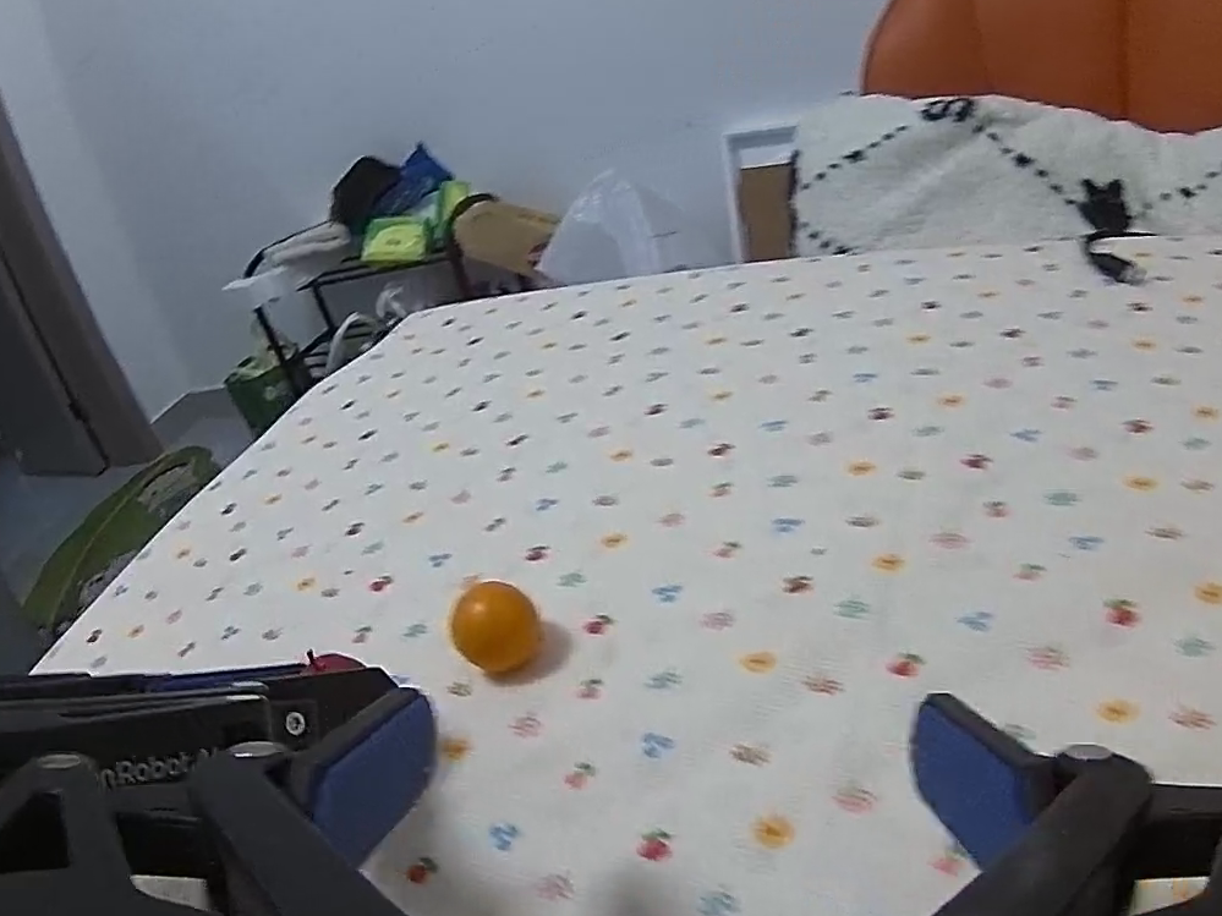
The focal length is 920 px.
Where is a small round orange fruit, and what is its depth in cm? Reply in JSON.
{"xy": [492, 627], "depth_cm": 24.3}
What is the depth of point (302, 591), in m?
0.31
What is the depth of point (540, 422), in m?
0.37
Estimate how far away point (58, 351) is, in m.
2.36
